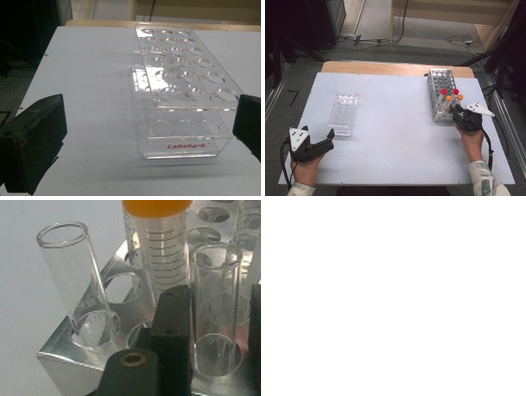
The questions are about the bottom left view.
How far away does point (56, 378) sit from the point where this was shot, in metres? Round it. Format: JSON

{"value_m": 0.12}

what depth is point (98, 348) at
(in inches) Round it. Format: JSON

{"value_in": 5}

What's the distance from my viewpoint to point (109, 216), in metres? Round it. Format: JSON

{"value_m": 0.33}

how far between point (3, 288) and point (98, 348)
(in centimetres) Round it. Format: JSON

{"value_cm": 18}

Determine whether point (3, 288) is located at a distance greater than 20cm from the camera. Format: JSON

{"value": true}

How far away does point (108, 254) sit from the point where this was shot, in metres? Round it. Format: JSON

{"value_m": 0.28}

